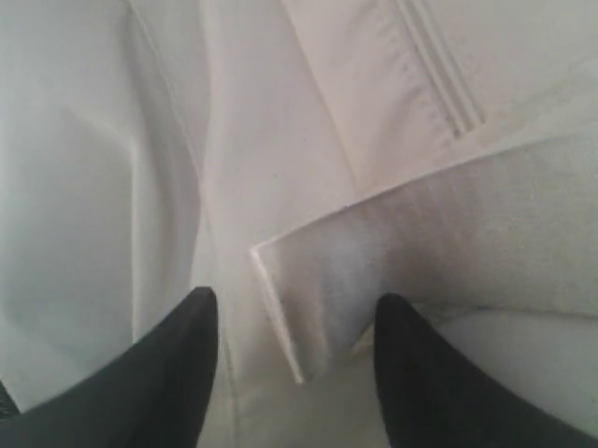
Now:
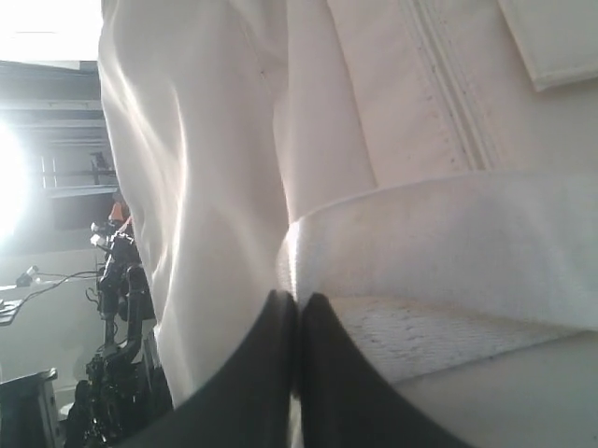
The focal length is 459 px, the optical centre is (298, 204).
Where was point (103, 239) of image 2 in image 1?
out of view
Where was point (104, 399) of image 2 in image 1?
out of view
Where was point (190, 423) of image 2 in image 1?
on the gripper
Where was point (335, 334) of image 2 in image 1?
on the gripper
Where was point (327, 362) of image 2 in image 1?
on the gripper
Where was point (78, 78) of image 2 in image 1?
out of view
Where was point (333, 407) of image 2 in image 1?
on the gripper
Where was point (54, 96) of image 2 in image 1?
out of view
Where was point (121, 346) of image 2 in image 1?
out of view
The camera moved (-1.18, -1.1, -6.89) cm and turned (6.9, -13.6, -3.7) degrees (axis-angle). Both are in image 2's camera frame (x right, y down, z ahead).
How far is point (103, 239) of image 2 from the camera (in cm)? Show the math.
In image 1: out of view, so can't triangulate
Estimated depth: about 162.2 cm
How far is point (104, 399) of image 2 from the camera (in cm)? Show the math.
In image 1: out of view, so can't triangulate
Estimated depth: about 178.4 cm
